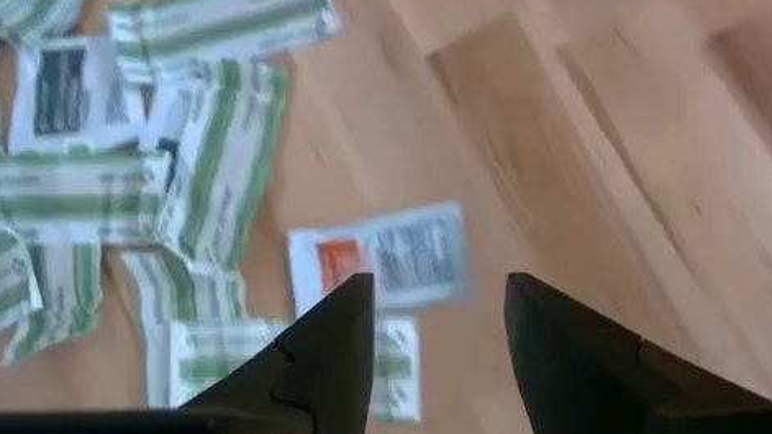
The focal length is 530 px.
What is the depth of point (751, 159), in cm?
18.6
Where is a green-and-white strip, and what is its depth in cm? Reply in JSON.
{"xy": [258, 15], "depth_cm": 20.8}
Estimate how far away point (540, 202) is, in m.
0.190
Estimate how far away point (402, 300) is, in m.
0.188
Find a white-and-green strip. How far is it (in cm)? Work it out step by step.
Location: (225, 158)
Edge pixels: (195, 270), (249, 64)
Apparent span = √((249 - 195)² + (270 - 64)²) = 213 px
True span ≈ 8.0 cm
Distance = focal length × true span / apparent span = 530 × 8.0 / 213 = 19.9 cm
